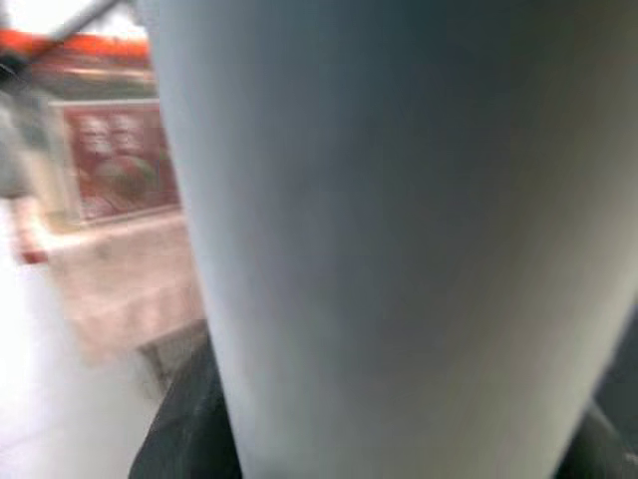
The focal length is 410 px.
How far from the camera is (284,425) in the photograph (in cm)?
6.2

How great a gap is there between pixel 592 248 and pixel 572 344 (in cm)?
1.5

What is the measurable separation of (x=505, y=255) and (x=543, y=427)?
3.3 cm

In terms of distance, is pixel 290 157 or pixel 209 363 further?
pixel 209 363

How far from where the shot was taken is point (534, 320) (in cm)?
5.1

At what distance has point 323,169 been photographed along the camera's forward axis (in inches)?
1.71

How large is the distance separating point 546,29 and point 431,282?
0.028 meters

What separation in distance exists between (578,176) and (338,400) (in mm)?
42

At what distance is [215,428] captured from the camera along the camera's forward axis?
0.063 metres

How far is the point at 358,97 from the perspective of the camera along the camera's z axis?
0.040m

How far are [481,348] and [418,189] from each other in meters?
0.023

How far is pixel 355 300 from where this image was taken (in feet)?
0.163

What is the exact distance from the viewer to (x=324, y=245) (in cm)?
4.7

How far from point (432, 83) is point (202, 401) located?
5.6cm

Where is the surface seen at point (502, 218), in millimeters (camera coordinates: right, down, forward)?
(20, -2, 44)

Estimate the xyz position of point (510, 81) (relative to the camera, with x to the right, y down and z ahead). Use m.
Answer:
(0.019, -0.015, 0.039)

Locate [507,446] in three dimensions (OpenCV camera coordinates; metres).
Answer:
(0.028, 0.032, 0.060)

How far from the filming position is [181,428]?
6.0 centimetres

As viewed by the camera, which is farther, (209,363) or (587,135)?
(209,363)

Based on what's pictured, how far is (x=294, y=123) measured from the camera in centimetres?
4.2
